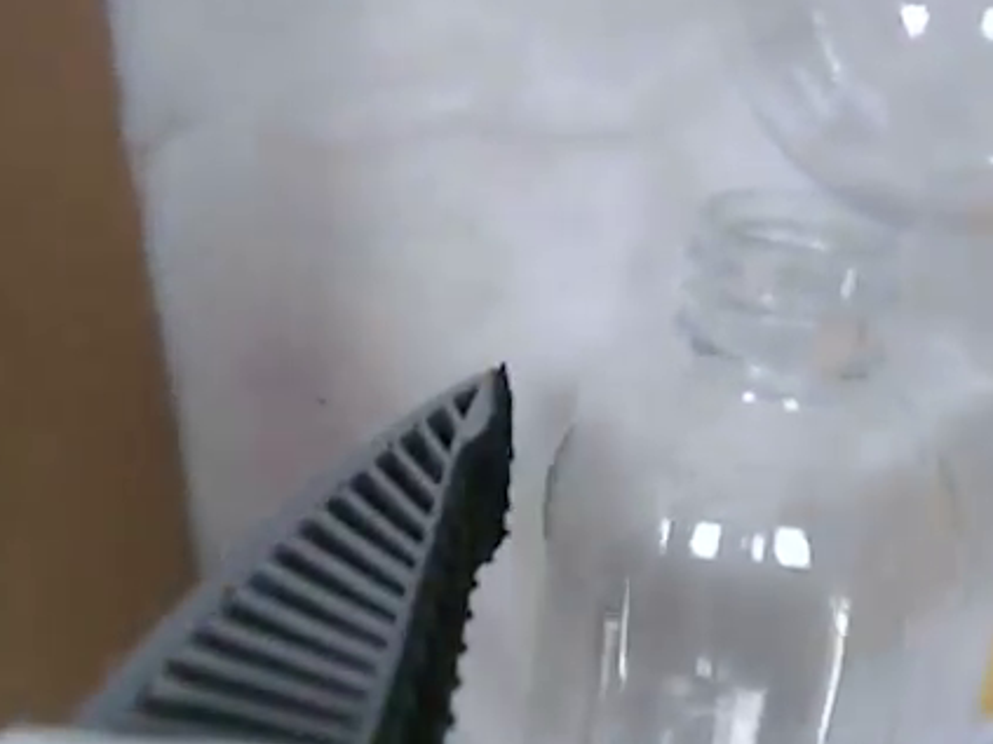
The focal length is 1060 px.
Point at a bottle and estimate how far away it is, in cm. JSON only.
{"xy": [757, 533], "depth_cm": 13.9}
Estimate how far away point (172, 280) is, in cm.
14.1
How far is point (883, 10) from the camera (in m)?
0.117
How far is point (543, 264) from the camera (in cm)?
13.3
